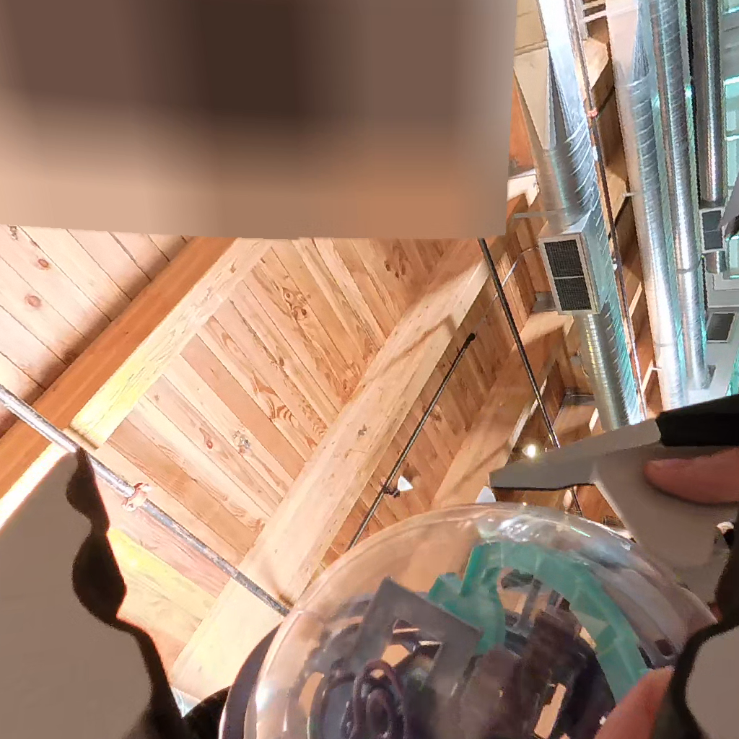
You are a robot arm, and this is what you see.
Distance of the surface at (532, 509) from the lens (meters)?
0.19 m.
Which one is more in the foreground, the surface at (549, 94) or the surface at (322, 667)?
The surface at (322, 667).
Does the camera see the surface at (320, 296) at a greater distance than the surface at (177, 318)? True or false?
True.
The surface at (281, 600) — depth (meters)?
2.71 m.
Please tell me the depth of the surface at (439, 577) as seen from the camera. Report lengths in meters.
0.16 m.
